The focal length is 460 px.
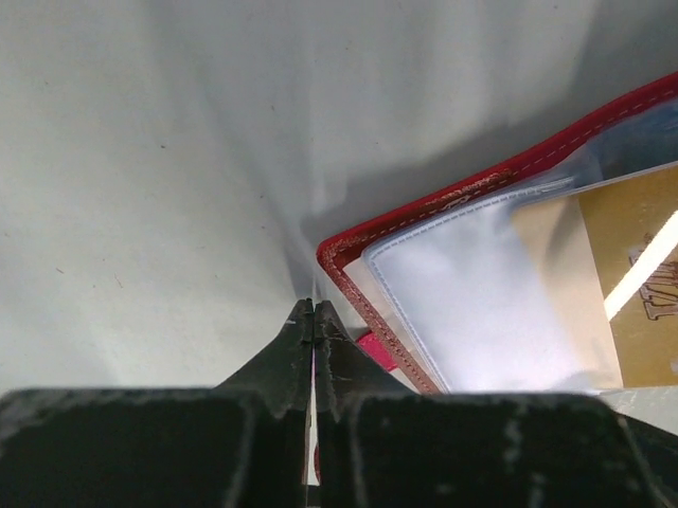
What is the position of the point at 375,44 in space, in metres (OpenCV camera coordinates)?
(0.008, -0.047, 0.103)

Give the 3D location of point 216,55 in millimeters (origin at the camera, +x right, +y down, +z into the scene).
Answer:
(-29, -47, 105)

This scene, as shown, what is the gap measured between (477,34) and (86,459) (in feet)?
0.347

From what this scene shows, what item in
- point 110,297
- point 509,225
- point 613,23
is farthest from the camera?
point 110,297

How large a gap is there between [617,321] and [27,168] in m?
0.173

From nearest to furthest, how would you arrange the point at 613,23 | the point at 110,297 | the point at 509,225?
the point at 613,23, the point at 509,225, the point at 110,297

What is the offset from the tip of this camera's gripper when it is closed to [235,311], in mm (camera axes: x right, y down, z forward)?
(-28, 1, 9)

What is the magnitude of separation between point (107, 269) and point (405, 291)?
0.098m

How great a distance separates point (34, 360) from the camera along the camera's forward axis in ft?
0.590

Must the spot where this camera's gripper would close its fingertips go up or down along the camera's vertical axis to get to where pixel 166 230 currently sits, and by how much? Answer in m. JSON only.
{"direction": "up", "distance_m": 0.027}

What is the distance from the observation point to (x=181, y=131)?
0.117 metres

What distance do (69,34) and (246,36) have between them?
4.2 cm

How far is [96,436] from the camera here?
0.031 meters

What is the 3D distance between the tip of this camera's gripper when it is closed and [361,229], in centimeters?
3.4

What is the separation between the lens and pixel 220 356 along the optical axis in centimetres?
17.3

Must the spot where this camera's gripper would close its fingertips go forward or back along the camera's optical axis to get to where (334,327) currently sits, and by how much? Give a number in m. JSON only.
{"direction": "back", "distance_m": 0.032}

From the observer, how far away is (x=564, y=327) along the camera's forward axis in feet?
0.452

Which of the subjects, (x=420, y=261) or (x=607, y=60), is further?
(x=420, y=261)

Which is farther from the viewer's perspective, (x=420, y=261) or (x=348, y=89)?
(x=420, y=261)

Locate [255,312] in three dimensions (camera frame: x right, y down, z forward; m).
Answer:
(-0.029, 0.020, 0.157)

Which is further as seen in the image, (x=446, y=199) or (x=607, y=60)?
(x=446, y=199)

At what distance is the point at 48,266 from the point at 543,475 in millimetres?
162

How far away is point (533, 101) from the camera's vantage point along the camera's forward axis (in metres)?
0.110

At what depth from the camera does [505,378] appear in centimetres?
15.8

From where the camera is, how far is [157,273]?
14.8 centimetres

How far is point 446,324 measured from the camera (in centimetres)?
14.5

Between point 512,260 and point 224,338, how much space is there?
102mm
